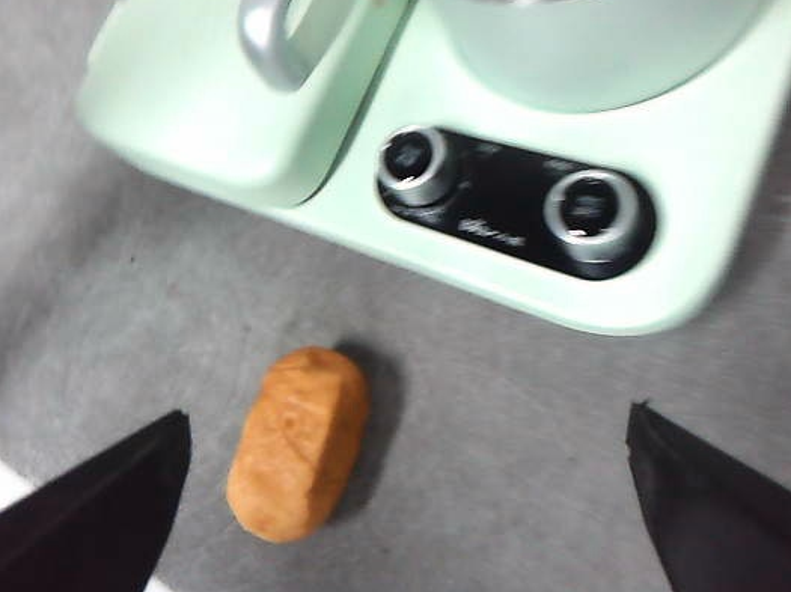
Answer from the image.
What is the forward (approach-axis) distance from the jaw tips to the potato? A rough figure will do.
Answer: 16 cm
quick check: the potato left or right of the tool tip
Answer: left
